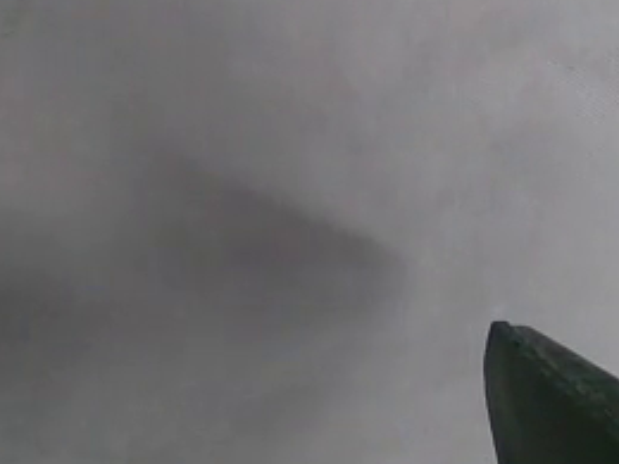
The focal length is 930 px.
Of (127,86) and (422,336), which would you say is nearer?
(127,86)

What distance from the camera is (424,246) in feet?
0.557

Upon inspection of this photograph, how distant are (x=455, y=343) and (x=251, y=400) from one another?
0.040 meters

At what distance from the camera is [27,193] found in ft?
0.486

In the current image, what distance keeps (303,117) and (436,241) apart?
0.034 meters

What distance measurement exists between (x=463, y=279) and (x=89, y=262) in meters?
0.068

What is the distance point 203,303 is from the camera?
161mm

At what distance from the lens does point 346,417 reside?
0.175 m

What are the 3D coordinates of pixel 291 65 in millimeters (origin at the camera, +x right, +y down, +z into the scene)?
(-3, -27, 154)

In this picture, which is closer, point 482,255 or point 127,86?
point 127,86

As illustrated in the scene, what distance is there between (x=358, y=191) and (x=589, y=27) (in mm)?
50

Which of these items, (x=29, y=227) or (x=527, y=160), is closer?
(x=29, y=227)

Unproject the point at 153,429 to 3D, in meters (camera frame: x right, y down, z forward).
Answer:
(-0.028, 0.035, 0.165)

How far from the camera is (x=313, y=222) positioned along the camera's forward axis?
0.534 feet

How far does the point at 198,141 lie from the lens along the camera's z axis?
6.03 inches

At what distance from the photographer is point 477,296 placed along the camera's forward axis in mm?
176

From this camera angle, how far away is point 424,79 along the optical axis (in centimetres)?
16.1

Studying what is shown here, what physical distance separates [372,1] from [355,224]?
1.51 inches

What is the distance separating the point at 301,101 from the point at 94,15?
36 mm

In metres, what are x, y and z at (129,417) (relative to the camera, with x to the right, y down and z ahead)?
(-0.032, 0.033, 0.164)

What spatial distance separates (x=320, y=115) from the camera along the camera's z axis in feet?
0.517
